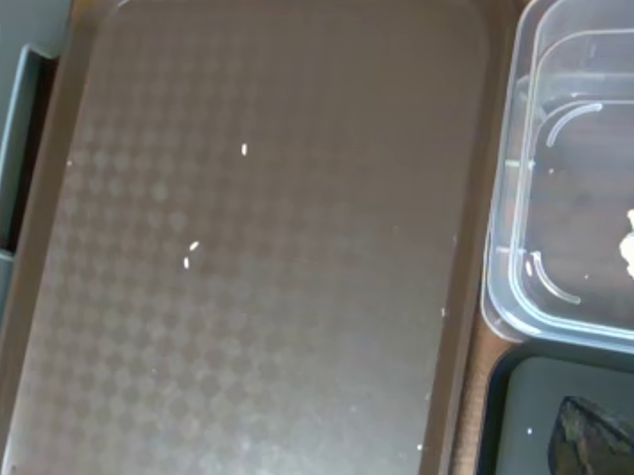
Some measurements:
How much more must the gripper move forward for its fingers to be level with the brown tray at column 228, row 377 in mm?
Around 205 millimeters
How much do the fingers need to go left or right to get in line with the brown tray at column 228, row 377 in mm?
18 millimeters to the left
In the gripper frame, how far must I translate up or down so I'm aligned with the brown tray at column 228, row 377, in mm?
149 millimeters down
